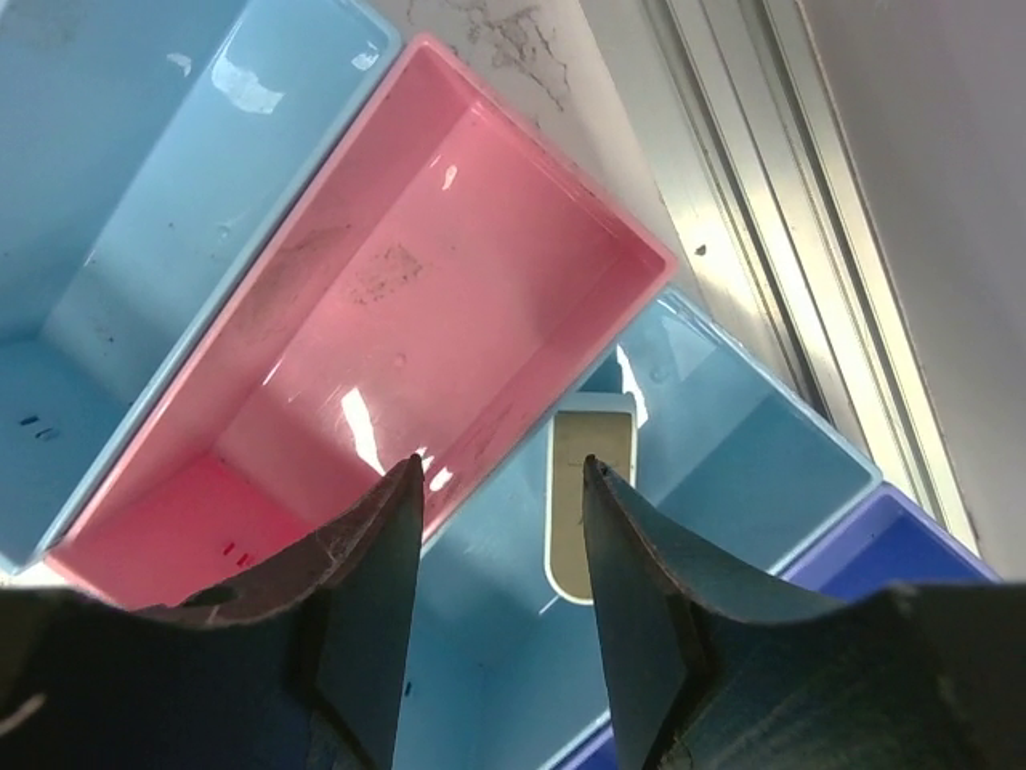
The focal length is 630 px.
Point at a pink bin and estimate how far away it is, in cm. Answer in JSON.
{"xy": [446, 276], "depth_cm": 21.5}
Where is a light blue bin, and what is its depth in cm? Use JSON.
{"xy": [165, 127], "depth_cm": 20.6}
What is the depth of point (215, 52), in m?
0.198
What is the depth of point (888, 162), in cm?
20.3
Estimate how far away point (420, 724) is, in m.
0.216
